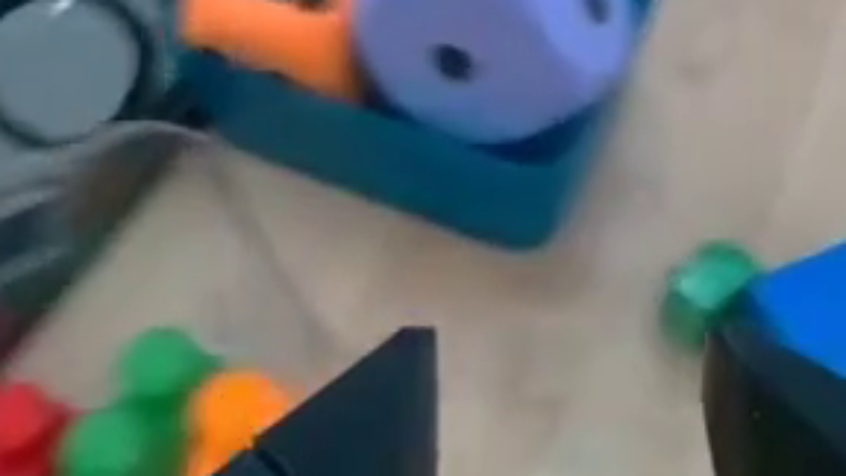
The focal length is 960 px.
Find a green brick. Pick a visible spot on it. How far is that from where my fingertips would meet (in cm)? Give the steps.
Where the fingertips would meet: pixel (566, 355), depth ~ 11.0 cm
Green brick: pixel (709, 280), depth ~ 34.7 cm
Forward = object depth - fingertip depth = 34.7 - 11.0 = 23.7 cm
Right of the fingertips ~ 7.4 cm
Down from the fingertips ~ 1.4 cm
Total distance = sqrt(forward**2 + right**2 + down**2) = sqrt(23.7**2 + 7.4**2 + 1.4**2) = 24.9 cm
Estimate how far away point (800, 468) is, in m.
0.080
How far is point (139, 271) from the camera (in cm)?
38.8
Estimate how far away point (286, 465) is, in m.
0.071
